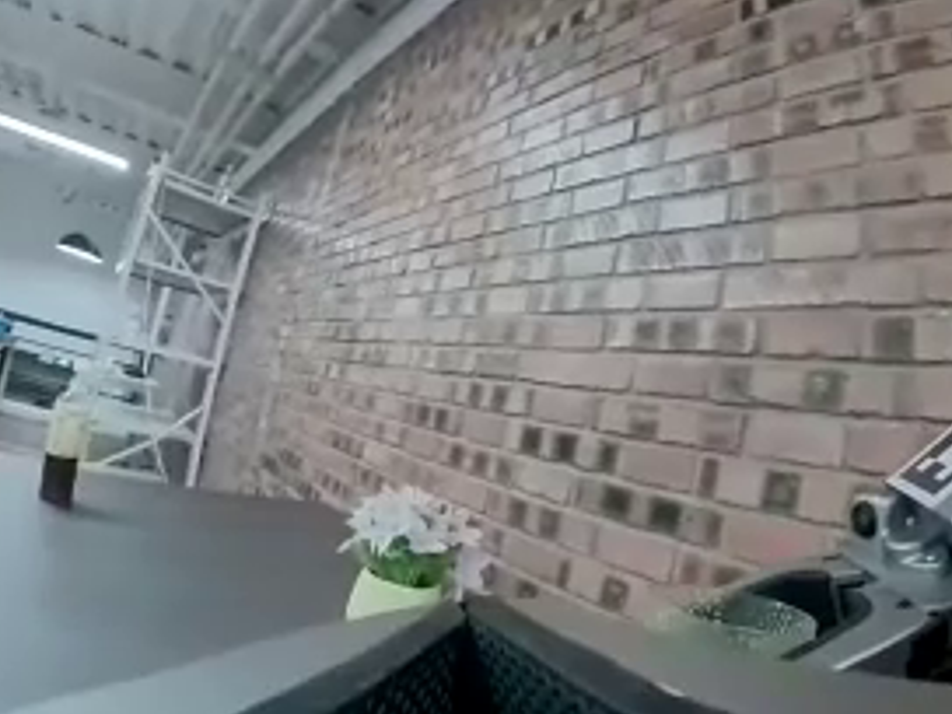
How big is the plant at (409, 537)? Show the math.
Real span: about 18.3 cm
Edges: (347, 522), (480, 555)
Apparent span = sqrt((480 - 347)^2 + (555 - 522)^2) = 137 px
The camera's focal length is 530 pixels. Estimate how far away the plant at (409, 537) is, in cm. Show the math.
Depth = focal length * real span / apparent span = 530 * 18.3 / 137 = 70.8 cm
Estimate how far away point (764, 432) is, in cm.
57.4
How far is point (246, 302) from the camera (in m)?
2.69
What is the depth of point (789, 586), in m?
0.23
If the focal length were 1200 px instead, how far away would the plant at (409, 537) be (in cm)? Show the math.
Depth = focal length * real span / apparent span = 1200 * 18.3 / 137 = 160.3 cm
